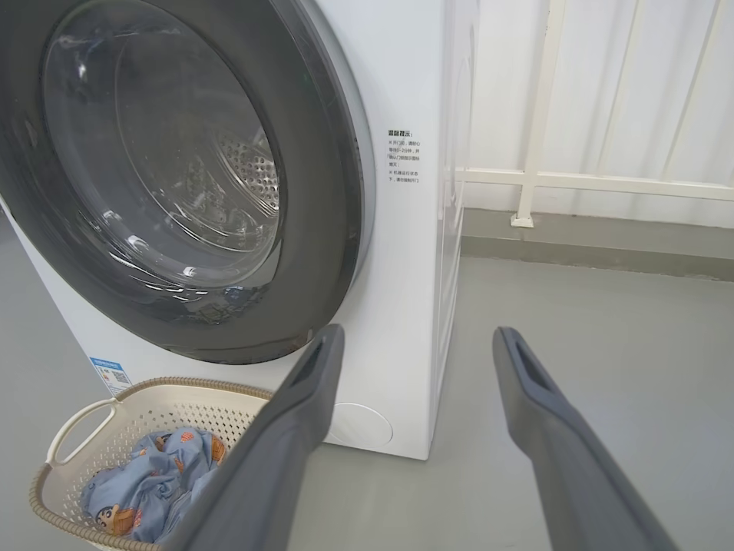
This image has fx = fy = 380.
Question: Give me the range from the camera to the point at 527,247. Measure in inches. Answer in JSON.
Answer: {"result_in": 43.1}

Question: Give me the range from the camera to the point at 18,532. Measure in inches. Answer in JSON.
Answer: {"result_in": 21.4}

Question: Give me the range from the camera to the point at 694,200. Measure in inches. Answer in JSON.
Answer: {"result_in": 42.2}

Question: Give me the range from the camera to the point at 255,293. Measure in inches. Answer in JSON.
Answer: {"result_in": 17.5}

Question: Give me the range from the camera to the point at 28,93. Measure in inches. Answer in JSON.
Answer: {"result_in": 16.4}

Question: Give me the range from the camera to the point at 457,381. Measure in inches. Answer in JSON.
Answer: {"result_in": 28.3}

